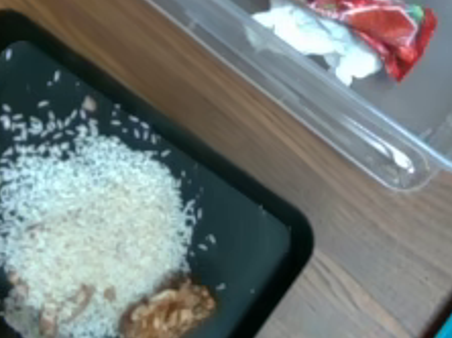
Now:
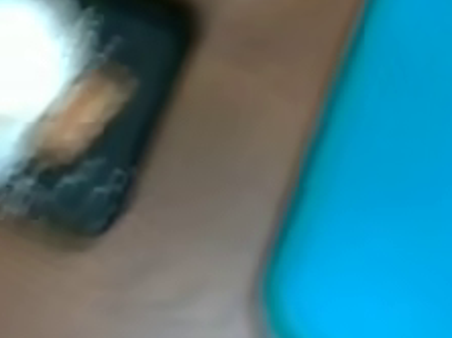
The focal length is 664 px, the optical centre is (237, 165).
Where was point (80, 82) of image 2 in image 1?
[182, 268]
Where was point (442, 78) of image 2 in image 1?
out of view
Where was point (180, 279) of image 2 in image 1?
out of view
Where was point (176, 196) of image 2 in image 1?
out of view
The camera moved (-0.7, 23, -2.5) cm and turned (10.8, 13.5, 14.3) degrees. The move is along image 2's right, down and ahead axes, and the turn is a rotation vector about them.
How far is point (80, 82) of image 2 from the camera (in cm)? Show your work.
Match in image 1: (182, 268)
Lens distortion: small
Corrected for the turn = (182, 268) rotated by (-10.8, -13.5, -14.3) degrees = (59, 441)
Shift in y = 441 − 82 = 359 px
Pixels from centre = 441 − 165 = 276 px
Depth = (focal length × move down − pixels from centre × move ahead) / shift = (664 × 23 − 276 × (-2.5)) / 359 = (15272 − (-690)) / 359 = 15962 / 359 = 44.5 cm
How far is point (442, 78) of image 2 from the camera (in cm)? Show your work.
Match in image 1: out of view, so can't triangulate
Estimated depth ≈ 51.4 cm
